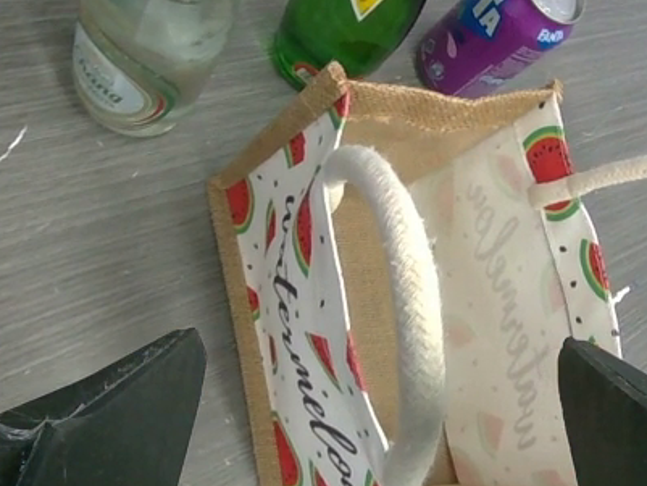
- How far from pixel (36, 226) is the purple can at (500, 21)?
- 29.4 centimetres
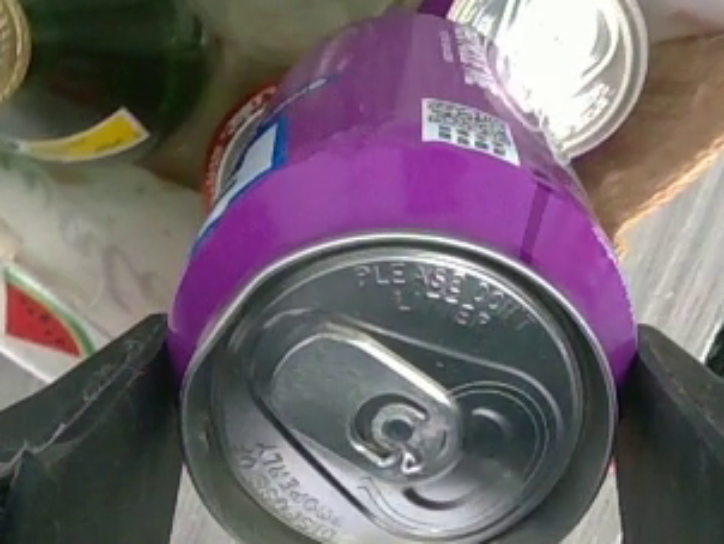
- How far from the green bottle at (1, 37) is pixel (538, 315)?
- 10.6 centimetres
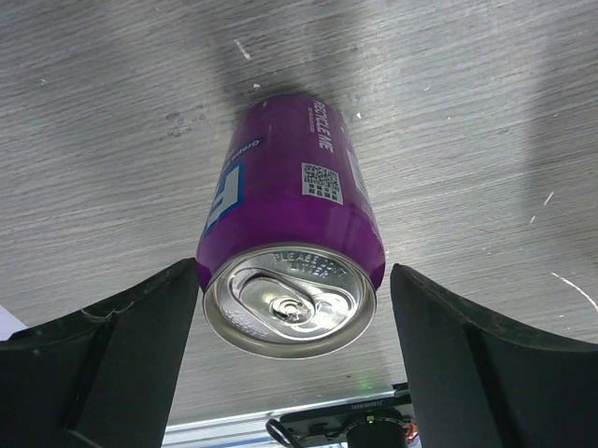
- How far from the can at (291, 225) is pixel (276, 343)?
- 4.8 centimetres
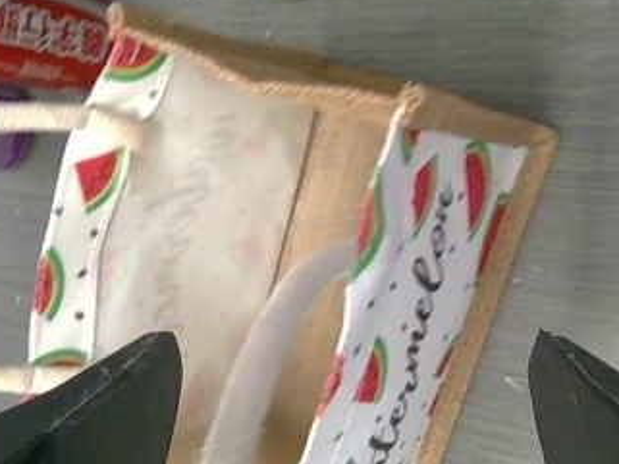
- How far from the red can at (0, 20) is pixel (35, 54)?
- 3.0 centimetres
